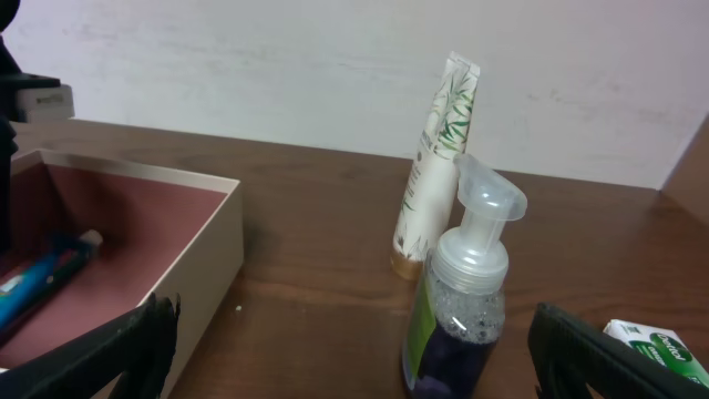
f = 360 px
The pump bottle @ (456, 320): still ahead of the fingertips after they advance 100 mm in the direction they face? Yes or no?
No.
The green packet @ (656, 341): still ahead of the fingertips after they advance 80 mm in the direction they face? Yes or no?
Yes.
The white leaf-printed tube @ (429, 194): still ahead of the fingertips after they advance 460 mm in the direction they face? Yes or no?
No.
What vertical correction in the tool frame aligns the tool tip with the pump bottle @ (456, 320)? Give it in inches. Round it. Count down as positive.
3
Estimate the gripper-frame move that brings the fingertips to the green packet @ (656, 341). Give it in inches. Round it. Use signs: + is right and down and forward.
(10, 6, 6)
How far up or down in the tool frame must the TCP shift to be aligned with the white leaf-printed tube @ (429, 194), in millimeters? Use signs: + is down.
54
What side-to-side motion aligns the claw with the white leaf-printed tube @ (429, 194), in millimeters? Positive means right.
65
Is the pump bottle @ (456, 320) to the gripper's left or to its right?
right
